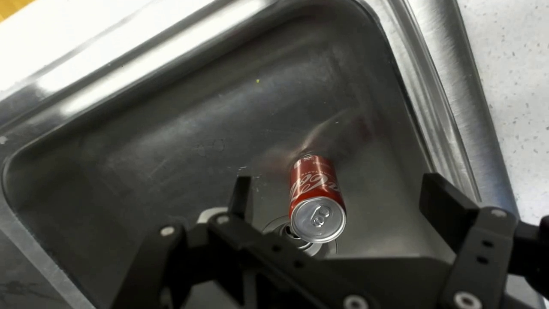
Teleop here, how wide is the can @ (315,185) so I can set the jaws?
A) 5 centimetres B) 1 centimetre C) 2 centimetres
A
Let me know the depth of the can @ (315,185).
A) 50 centimetres B) 32 centimetres
B
